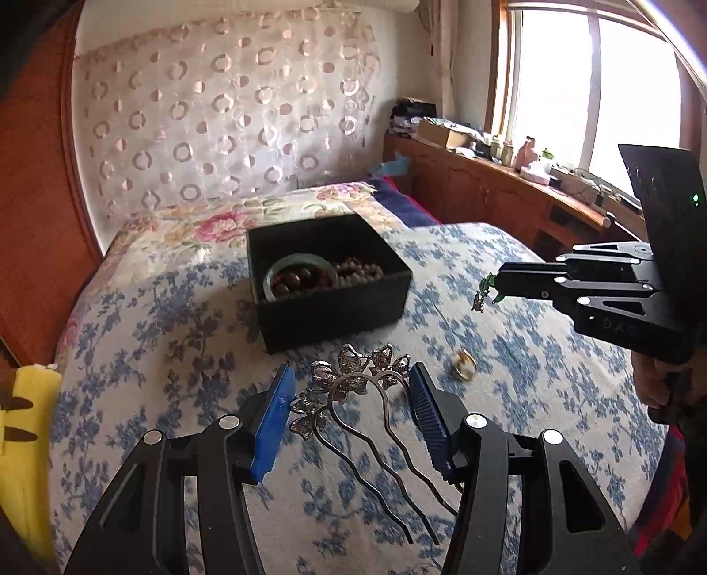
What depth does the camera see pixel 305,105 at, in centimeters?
161.2 centimeters
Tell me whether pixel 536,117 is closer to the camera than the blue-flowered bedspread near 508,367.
no
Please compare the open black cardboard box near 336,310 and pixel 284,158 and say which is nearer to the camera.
the open black cardboard box near 336,310
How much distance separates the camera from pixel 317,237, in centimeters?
30.0 centimeters
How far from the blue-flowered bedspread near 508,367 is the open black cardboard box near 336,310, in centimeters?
16.6 centimeters
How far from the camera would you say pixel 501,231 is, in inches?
17.2 inches
